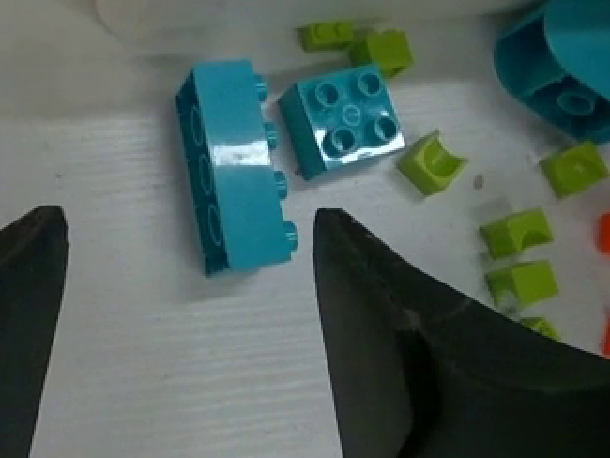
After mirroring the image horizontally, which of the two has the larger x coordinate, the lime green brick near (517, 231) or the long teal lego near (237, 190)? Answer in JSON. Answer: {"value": "the long teal lego"}
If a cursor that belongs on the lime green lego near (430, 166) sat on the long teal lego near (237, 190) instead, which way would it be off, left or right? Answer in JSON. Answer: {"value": "left"}
